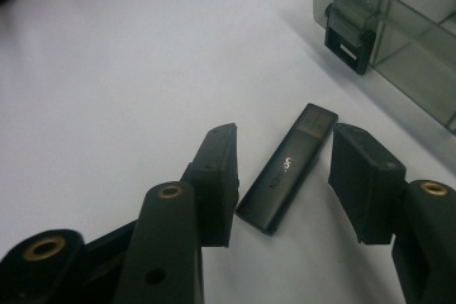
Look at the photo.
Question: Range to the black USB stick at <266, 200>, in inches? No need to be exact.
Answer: ~4 inches

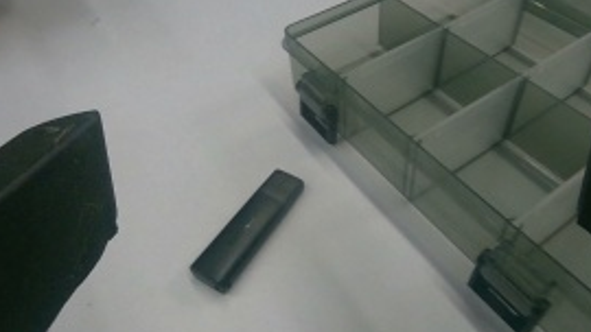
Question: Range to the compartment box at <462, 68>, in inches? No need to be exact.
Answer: ~9 inches

